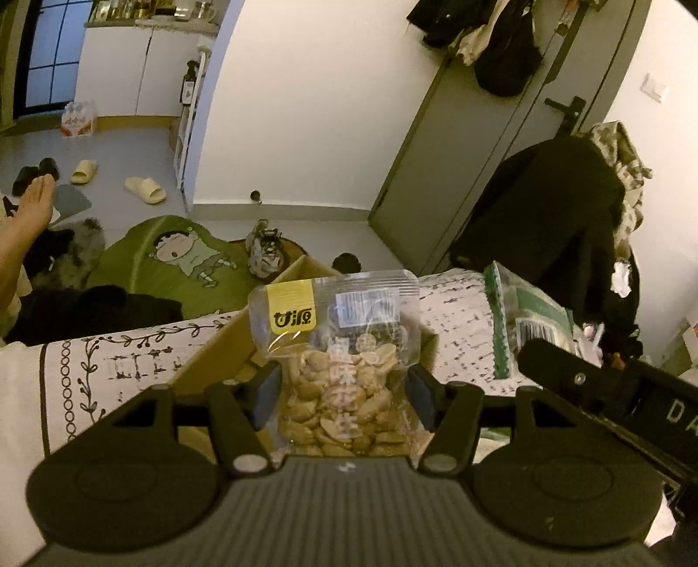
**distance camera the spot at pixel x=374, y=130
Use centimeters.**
It's about 129.7 cm away.

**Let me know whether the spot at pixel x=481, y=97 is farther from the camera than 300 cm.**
No

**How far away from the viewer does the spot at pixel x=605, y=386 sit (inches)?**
Its depth is about 3.2 in.

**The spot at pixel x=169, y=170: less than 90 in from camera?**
Yes

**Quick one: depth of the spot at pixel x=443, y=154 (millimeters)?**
About 1262 mm from the camera.

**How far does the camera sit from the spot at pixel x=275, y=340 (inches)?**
5.7 in or so.

